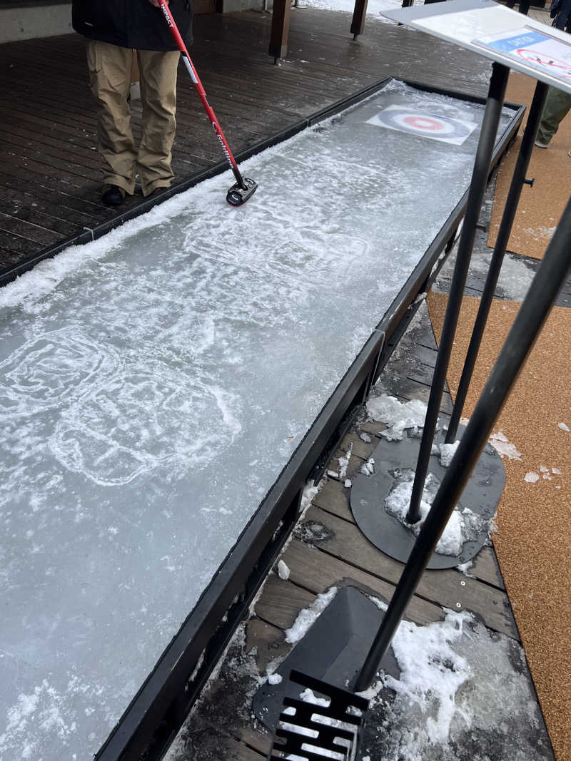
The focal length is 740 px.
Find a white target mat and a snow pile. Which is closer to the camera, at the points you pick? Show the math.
White target mat: at (424, 124), depth ≈ 415.3 cm
Snow pile: at (455, 525), depth ≈ 192.5 cm
Depths: 192.5 < 415.3
Closer: snow pile
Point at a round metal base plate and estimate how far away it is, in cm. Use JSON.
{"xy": [386, 481], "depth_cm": 205.6}
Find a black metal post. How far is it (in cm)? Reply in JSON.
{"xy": [460, 276], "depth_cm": 167.1}
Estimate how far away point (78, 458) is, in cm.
180.6
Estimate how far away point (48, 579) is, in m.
1.593
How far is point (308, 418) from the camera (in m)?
1.960
